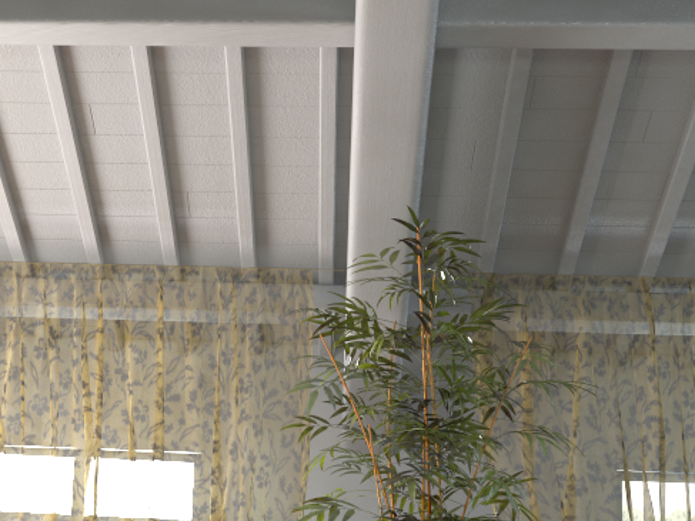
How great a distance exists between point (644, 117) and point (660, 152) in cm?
26

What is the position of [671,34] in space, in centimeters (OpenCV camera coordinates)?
(131, -91, 543)

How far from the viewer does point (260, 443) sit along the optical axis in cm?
1280

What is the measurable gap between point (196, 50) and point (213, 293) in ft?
27.6

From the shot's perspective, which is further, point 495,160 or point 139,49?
point 495,160

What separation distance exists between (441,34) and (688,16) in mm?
994

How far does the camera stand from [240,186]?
6458mm

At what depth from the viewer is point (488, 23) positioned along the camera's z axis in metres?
5.40

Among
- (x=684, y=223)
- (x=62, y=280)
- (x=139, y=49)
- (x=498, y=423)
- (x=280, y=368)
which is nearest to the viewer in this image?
(x=139, y=49)

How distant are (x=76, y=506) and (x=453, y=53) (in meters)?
9.45

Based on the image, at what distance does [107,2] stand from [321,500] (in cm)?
233

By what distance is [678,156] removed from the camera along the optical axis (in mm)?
6289

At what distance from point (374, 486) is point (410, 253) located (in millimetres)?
2229

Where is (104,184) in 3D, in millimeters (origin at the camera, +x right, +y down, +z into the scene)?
(-1262, -396, 6559)

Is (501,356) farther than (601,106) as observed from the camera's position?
Yes

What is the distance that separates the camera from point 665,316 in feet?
40.2

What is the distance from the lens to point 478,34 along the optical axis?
17.8ft

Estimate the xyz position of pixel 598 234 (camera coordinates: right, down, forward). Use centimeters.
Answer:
(130, -13, 681)

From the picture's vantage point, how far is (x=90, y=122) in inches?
244

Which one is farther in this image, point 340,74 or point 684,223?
point 684,223

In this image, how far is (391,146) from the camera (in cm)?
550

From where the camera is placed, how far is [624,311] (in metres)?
12.4

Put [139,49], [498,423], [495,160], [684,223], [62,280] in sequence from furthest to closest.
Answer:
[62,280], [498,423], [684,223], [495,160], [139,49]
